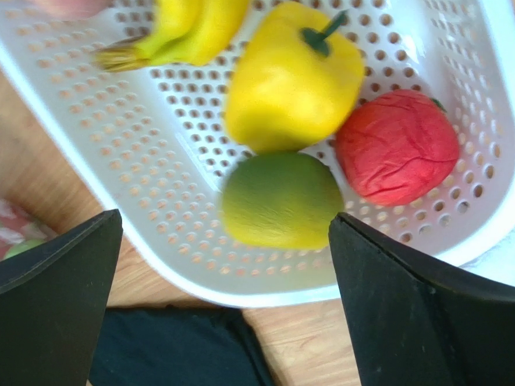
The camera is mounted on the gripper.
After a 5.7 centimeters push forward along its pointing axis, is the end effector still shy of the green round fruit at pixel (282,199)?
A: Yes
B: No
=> B
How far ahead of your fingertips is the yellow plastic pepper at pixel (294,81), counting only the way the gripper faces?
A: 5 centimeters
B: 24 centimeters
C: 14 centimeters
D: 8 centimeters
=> D
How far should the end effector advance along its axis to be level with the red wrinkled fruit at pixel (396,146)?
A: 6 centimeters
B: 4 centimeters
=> A
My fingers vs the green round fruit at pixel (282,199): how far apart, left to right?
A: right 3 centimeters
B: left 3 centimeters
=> A
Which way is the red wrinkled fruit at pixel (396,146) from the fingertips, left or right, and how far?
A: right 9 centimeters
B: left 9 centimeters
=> A
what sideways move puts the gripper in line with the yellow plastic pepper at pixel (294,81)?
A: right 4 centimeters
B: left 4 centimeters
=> A
